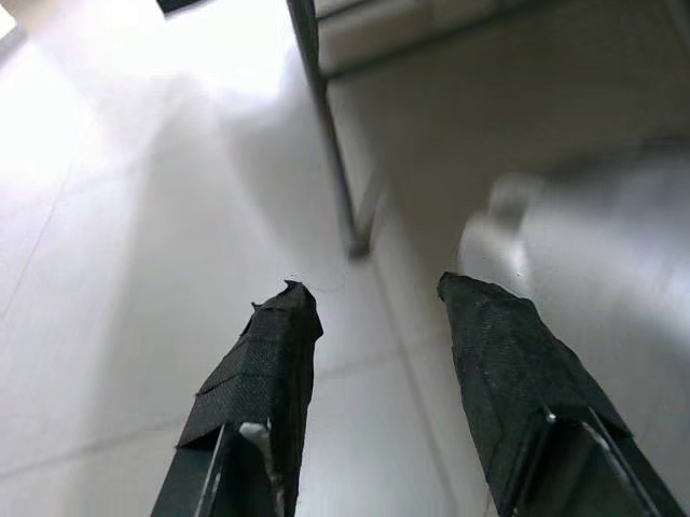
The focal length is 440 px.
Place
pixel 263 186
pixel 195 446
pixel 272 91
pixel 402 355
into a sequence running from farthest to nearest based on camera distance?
pixel 272 91
pixel 263 186
pixel 402 355
pixel 195 446

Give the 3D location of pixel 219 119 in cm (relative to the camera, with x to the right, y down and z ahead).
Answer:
(-27.4, -29.6, 93.7)

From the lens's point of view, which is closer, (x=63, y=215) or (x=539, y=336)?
(x=539, y=336)

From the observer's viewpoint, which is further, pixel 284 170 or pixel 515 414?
pixel 284 170

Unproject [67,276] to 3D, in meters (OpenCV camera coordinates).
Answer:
(-0.478, 0.031, 0.749)

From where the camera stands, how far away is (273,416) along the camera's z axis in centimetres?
6.2

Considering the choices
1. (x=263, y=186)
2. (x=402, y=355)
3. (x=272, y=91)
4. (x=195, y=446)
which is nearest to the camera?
(x=195, y=446)

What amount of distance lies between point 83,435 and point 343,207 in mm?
430

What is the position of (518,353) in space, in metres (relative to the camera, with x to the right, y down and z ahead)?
(0.026, 0.015, 0.067)

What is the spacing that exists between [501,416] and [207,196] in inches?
30.71

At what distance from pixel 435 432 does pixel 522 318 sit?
404 millimetres

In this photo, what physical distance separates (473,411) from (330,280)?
1.681ft

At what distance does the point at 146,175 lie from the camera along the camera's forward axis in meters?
0.87

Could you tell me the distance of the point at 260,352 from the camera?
7.1 centimetres

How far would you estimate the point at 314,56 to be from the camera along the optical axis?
0.56 meters

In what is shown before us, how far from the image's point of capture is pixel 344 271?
591 millimetres

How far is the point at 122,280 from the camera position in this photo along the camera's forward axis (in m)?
0.72

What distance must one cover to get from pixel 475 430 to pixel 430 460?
0.39 metres

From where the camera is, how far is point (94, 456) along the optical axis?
1.689 ft

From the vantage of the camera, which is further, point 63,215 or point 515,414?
point 63,215

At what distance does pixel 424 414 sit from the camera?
1.477 ft

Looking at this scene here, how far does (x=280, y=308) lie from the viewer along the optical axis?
3.28 inches

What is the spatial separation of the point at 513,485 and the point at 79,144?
1175 mm
